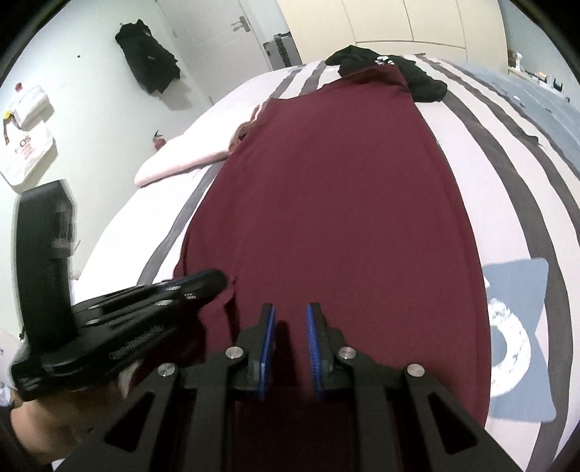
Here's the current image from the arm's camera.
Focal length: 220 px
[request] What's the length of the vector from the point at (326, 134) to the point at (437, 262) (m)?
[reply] 0.204
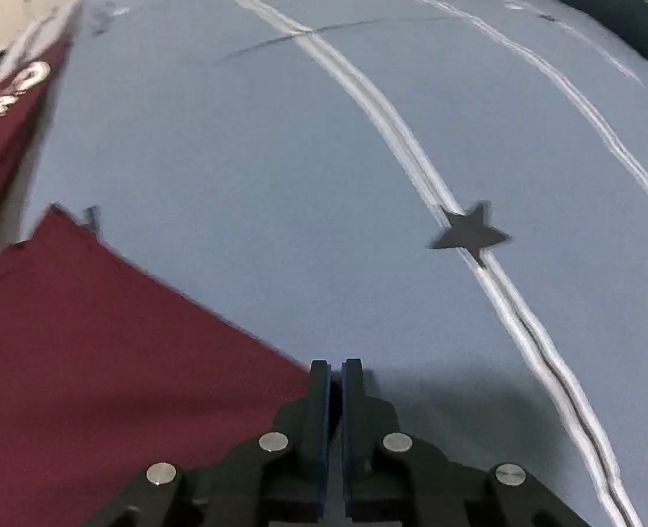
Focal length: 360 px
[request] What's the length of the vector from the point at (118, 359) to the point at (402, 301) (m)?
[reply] 0.115
